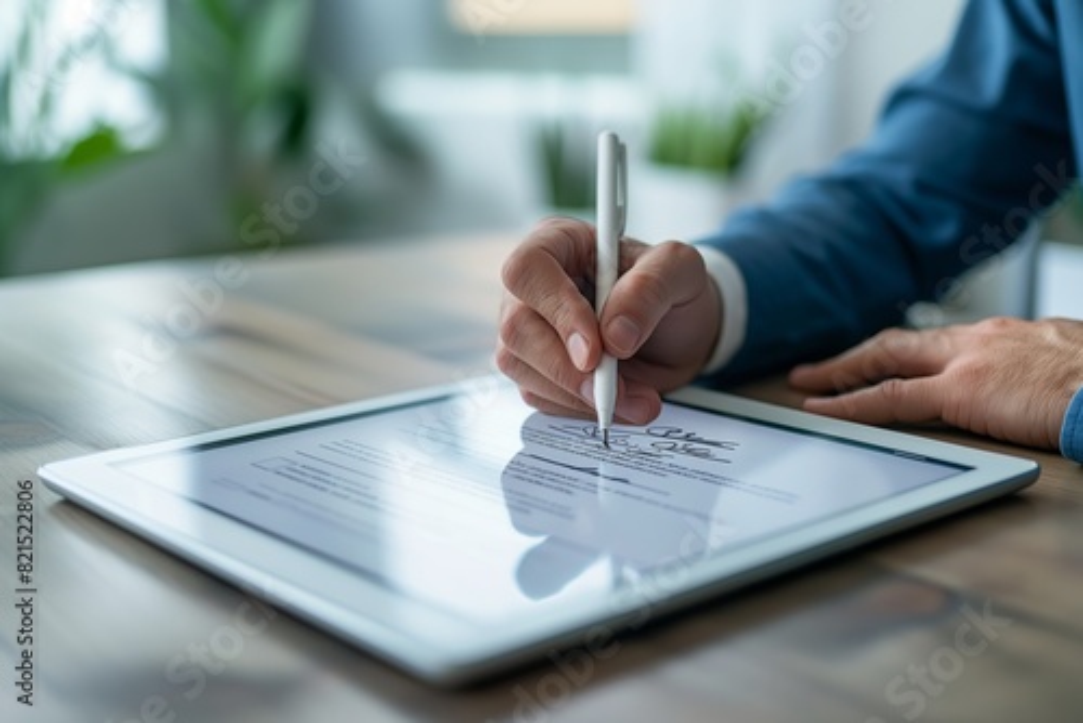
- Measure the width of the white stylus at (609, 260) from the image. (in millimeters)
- 9 millimeters
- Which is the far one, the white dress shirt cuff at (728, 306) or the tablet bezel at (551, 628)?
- the white dress shirt cuff
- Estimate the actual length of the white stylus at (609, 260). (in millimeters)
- 142 millimeters
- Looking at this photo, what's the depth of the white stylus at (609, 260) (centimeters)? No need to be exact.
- 95 centimeters
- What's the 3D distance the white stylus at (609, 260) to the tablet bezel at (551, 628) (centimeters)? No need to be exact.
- 27 centimeters
